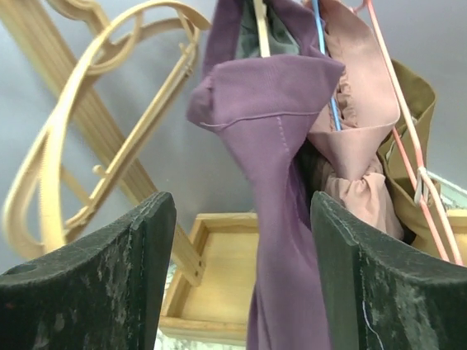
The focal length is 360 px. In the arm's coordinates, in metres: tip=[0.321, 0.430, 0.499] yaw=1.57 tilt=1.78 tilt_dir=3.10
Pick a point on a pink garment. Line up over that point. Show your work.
Pink garment: at (367, 104)
Going straight down, the gripper lands at: (289, 327)
Error right in the image ~ 0.094 m
Error up in the image ~ 0.190 m
Image right, in the arm's axes = (cos(yaw), sin(yaw)) = (cos(1.57), sin(1.57)) = (0.001, 1.000)
Image up, in the arm's axes = (-sin(yaw), cos(yaw)) = (-1.000, 0.001)
Move = error right * image right + error up * image up = 0.094 * (0.001, 1.000) + 0.190 * (-1.000, 0.001) = (-0.190, 0.094) m
Goal = tip + move = (0.321, 0.430) + (-0.190, 0.094) = (0.131, 0.524) m
Distance to move = sqrt((-0.190)**2 + 0.094**2) = 0.212 m
Lined up before the move (within 0.02 m)? 0.212 >= 0.02, so no
